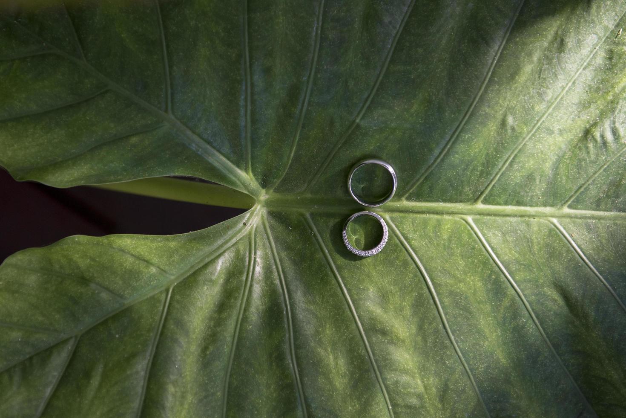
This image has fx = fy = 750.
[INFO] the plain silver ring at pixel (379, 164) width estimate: 2 cm.
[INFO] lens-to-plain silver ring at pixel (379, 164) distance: 32 cm.
